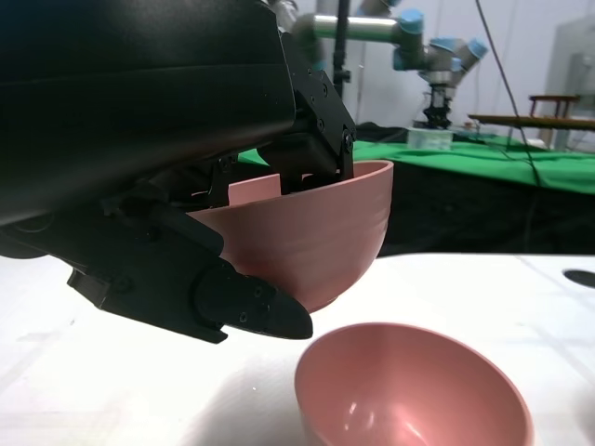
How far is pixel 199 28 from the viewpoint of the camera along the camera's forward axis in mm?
70

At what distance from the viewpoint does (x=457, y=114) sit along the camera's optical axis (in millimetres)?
1805

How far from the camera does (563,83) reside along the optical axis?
4.681 feet

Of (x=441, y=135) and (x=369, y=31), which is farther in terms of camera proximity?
(x=369, y=31)

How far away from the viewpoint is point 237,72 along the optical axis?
0.077 m

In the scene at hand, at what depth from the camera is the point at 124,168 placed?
63 mm

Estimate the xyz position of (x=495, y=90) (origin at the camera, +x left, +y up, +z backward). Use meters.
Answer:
(-0.941, 0.646, -1.778)

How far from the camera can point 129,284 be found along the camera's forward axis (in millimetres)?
85

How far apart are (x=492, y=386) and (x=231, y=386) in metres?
0.178

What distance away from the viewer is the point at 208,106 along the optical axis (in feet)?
0.235

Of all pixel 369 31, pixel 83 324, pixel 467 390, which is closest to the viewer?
pixel 467 390

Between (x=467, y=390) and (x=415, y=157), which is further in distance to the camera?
(x=415, y=157)

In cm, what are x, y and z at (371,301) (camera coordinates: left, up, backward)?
(-7.7, -8.8, -41.1)

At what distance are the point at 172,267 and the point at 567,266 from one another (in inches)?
24.12

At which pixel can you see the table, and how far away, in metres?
(111, 390), 0.263 metres

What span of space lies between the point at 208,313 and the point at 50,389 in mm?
241

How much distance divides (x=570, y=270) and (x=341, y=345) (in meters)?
0.453

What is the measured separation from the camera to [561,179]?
853mm
